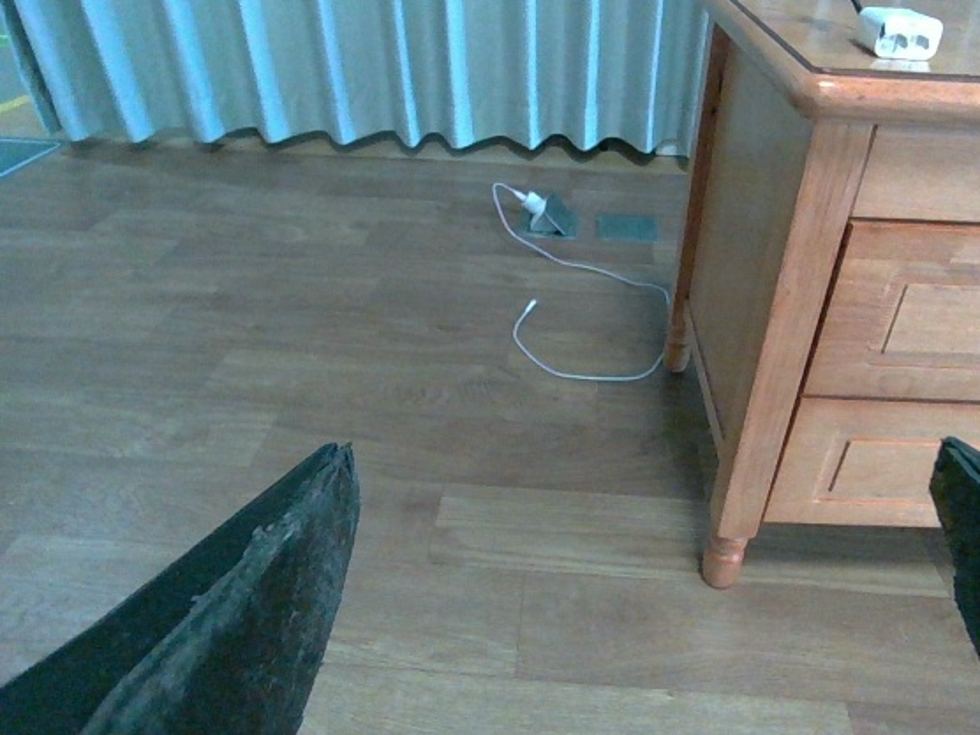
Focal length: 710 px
Query: Move the jaws to point at the plug @ (894, 32): how far each way? Reply in plain English.
Result: 19.4 cm to the right and 1.5 cm up, then it's aligned.
Query: Give the along-axis distance from the fingertip plane to the plug @ (894, 32). Reply in plain English.
Result: 38.2 cm from the fingertips.
